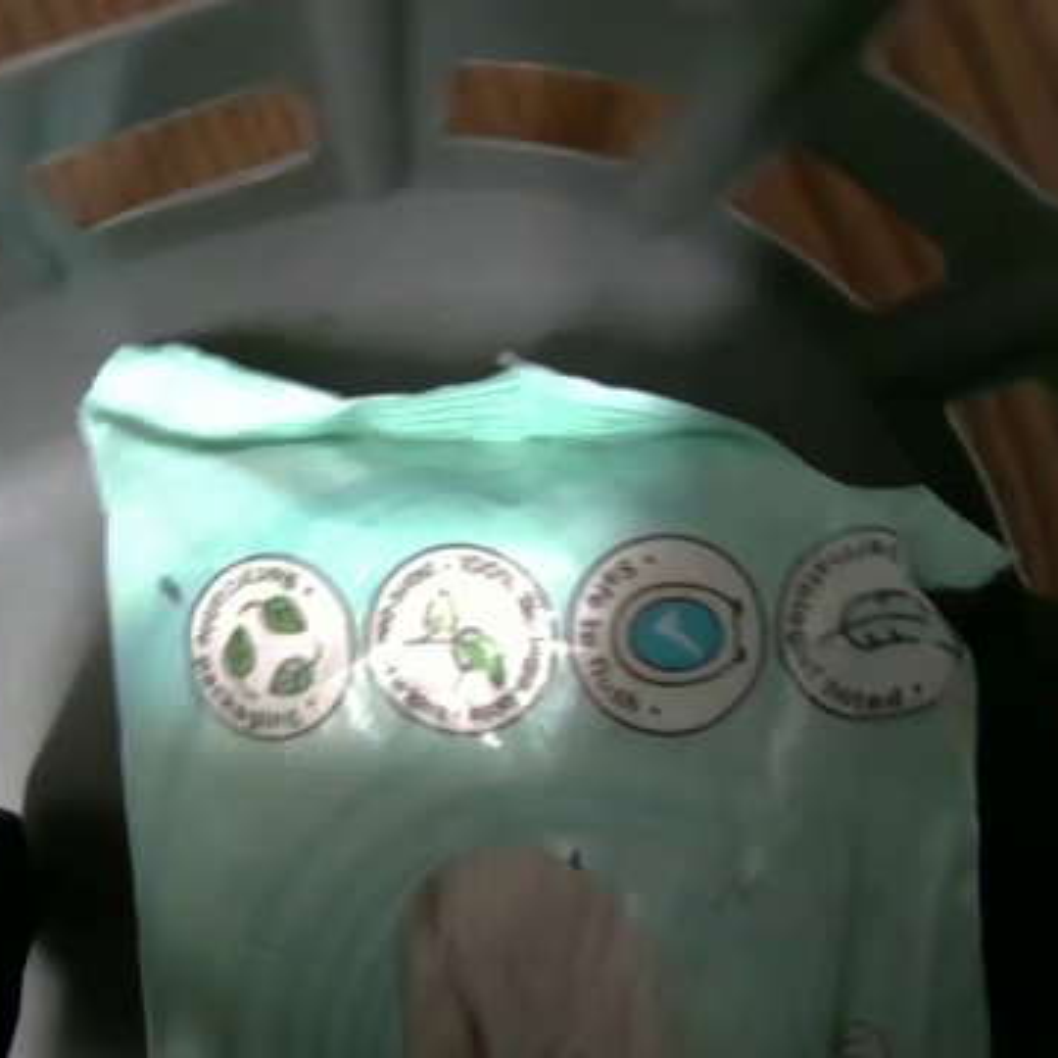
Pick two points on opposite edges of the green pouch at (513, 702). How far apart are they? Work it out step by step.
True span: about 6.7 cm
Opposite edges: (121, 702), (974, 702)
Span in the image = 974 - 121 = 853 px
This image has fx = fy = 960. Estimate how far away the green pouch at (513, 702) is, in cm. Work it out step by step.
Distance from the camera = focal length * true span / span in the image = 960 * 6.7 / 853 = 7.5 cm
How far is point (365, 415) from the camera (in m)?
0.077
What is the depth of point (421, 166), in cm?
8.3
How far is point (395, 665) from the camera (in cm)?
7.2
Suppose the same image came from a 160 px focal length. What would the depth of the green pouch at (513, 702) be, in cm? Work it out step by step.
Distance from the camera = focal length * true span / span in the image = 160 * 6.7 / 853 = 1.3 cm
